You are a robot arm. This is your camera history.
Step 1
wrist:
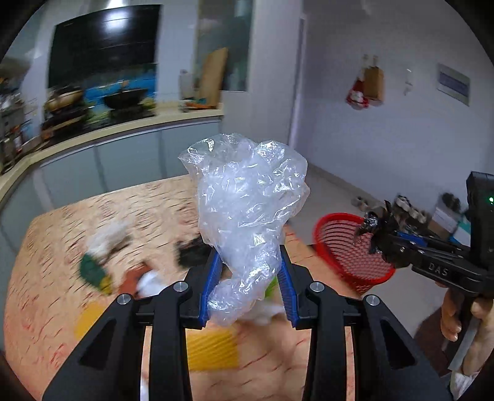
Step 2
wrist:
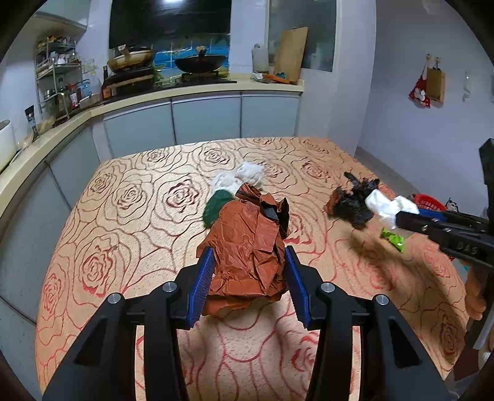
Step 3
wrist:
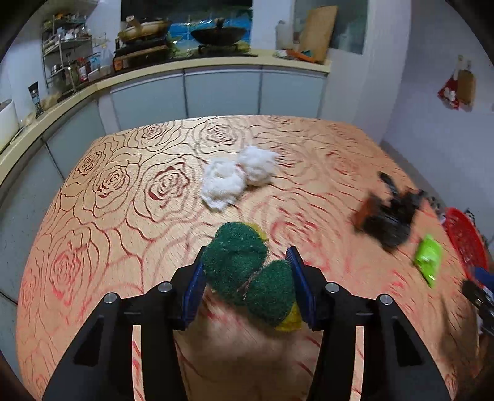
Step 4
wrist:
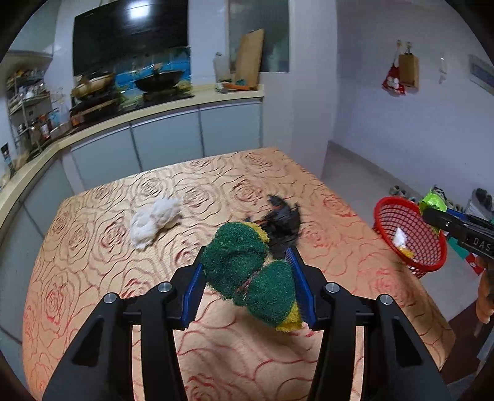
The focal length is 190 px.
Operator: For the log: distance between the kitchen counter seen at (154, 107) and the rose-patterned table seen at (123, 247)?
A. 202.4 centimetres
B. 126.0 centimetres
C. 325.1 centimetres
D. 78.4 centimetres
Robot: D
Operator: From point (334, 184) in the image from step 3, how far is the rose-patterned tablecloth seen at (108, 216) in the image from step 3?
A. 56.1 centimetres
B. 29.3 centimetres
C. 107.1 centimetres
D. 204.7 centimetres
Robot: B
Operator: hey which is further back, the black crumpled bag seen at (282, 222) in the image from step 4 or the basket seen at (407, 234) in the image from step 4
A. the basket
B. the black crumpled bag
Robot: A
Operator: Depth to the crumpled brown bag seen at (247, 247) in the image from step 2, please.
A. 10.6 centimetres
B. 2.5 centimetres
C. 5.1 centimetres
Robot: A
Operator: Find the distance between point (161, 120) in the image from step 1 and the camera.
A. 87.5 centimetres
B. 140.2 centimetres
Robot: A
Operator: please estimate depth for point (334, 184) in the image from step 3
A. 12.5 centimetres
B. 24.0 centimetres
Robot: B
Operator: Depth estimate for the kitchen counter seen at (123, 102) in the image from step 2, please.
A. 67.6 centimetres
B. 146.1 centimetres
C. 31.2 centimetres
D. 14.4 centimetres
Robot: A
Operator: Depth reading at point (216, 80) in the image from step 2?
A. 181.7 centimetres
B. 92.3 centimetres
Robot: B
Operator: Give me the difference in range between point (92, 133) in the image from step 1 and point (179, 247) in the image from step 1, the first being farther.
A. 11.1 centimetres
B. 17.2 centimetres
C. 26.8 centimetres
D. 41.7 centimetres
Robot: D
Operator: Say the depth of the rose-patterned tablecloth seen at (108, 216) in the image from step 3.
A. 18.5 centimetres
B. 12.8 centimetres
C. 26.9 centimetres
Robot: A
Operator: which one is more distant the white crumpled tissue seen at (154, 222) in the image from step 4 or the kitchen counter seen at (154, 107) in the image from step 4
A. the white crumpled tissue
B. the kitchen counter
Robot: B
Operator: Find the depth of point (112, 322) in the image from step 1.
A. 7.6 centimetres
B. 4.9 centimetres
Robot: B
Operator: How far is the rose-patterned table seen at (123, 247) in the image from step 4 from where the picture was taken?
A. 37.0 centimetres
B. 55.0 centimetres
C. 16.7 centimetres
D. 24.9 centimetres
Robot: D
